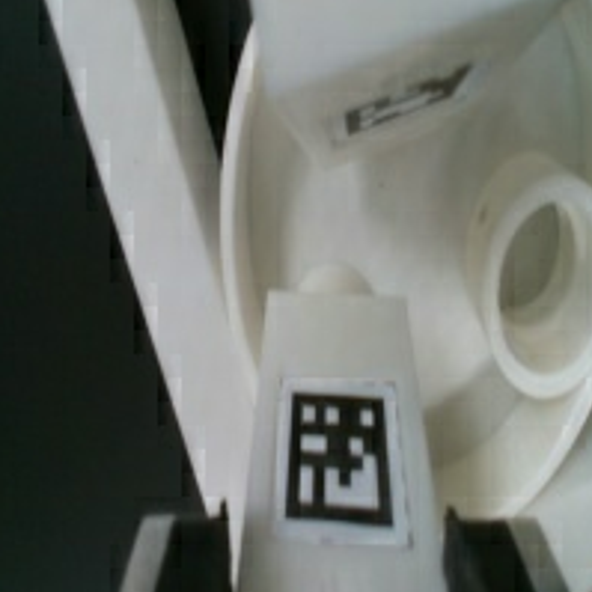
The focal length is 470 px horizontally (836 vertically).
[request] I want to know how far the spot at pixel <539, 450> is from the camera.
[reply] About 12.6 cm from the camera.
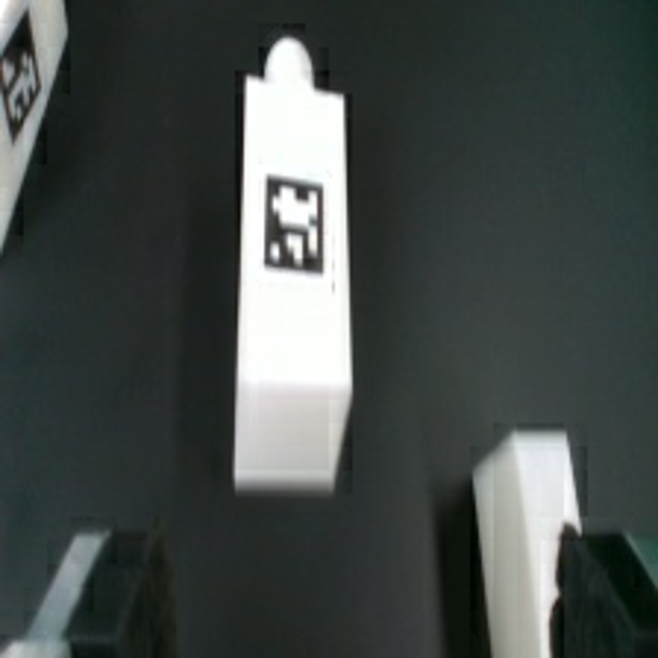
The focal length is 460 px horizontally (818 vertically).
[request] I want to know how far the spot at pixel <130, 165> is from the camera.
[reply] About 18.7 cm from the camera.
